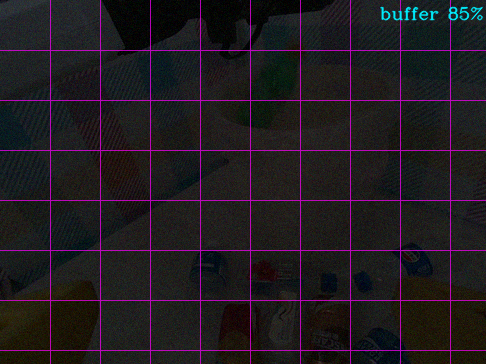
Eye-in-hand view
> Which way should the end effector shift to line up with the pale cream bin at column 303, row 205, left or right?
Right
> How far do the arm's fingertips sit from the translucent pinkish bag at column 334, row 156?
29.6 centimetres
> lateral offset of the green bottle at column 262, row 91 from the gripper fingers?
Right by 2.9 centimetres
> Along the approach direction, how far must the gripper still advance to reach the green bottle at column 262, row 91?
36.6 centimetres
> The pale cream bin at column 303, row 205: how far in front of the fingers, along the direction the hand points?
29.6 centimetres
